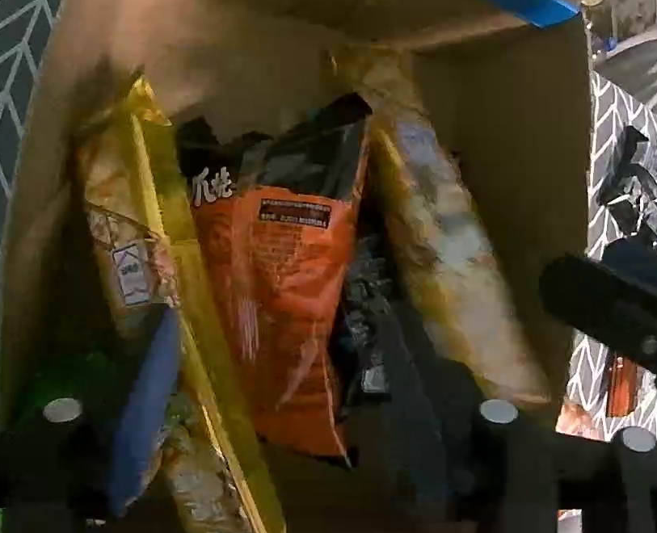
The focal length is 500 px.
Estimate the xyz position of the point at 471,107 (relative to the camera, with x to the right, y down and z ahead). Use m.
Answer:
(0.091, -0.095, 0.287)

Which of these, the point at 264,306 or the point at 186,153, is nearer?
the point at 264,306

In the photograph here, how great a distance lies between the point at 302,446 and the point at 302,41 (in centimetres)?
21.4

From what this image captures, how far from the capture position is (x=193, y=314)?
18.3cm

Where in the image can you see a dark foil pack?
(370, 314)

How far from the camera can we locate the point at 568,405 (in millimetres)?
350

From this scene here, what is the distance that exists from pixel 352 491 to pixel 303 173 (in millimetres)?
208

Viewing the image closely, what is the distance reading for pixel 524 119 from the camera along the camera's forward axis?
244 millimetres

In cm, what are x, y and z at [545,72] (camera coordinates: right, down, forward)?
(11.7, -9.6, 22.8)

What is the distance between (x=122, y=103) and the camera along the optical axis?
0.179 metres

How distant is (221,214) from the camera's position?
20.0cm

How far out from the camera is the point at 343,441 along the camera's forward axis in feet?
0.707

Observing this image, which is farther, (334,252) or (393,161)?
(393,161)

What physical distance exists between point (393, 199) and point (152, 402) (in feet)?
0.516

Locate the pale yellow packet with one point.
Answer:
(443, 241)

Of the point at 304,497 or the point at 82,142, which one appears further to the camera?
the point at 304,497

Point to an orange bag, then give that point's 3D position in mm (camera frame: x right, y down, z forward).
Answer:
[289,290], at (-15, 10, 197)

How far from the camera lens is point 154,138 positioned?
7.26 inches

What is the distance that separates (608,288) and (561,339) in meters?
0.106

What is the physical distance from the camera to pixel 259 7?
246 mm
